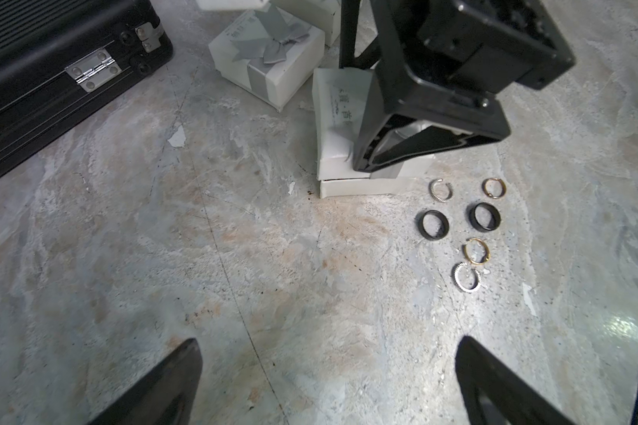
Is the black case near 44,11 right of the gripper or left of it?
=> left
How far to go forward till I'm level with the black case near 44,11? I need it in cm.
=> 17.4
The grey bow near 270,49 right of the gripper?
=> no
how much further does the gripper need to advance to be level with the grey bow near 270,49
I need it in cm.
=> 18.8
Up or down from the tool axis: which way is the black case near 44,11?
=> up
